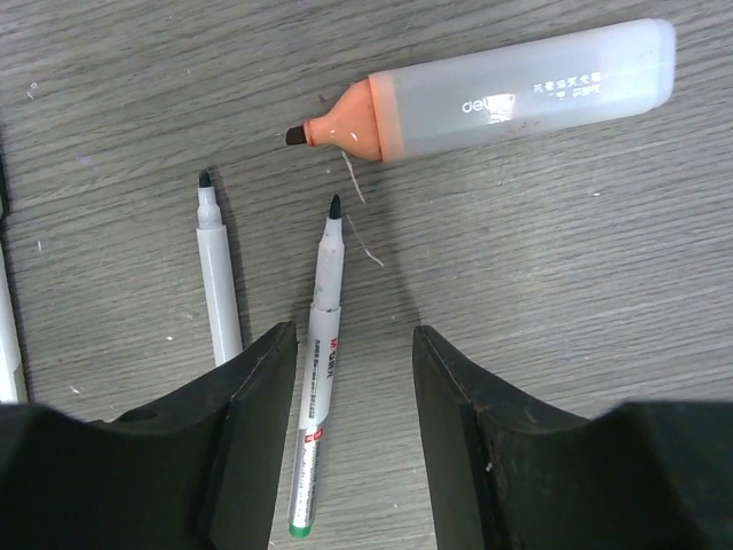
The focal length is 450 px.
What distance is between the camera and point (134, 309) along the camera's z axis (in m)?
0.154

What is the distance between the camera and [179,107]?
132 mm

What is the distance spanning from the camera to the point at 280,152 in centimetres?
13.6

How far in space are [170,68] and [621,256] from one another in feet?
0.493

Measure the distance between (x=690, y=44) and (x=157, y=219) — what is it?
0.164 metres

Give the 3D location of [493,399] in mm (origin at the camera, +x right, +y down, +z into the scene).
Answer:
(25, 22, 84)

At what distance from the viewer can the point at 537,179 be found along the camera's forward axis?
13.7 centimetres

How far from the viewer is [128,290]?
152mm

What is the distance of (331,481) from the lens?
17.9 centimetres

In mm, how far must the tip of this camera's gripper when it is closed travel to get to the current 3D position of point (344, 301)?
11

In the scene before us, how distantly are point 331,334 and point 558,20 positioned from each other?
4.42 inches

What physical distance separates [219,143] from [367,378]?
0.304ft

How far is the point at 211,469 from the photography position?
0.221 feet

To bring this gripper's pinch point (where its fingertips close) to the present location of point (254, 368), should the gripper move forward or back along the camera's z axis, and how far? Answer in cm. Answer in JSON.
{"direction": "back", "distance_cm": 4.7}

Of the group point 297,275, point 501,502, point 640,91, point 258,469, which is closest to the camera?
point 501,502

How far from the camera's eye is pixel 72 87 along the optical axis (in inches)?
5.12

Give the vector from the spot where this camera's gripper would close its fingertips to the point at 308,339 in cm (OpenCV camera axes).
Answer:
(-1.5, 0.2, 0.3)

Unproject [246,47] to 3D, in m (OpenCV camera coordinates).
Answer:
(-0.032, -0.066, 0.126)

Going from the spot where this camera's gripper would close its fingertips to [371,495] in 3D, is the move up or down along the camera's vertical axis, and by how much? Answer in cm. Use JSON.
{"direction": "down", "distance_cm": 6.9}

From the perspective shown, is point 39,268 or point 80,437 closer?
point 80,437

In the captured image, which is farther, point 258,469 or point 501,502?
point 258,469

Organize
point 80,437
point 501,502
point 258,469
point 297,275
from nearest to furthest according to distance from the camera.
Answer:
point 80,437, point 501,502, point 258,469, point 297,275

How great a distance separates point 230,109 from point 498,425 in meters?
0.114

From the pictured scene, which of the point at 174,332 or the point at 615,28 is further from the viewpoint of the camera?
the point at 174,332

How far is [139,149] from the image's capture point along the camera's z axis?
5.35 inches

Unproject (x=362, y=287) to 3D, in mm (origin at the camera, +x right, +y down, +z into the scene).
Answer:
(1, 2, 150)

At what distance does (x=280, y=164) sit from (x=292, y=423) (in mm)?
95
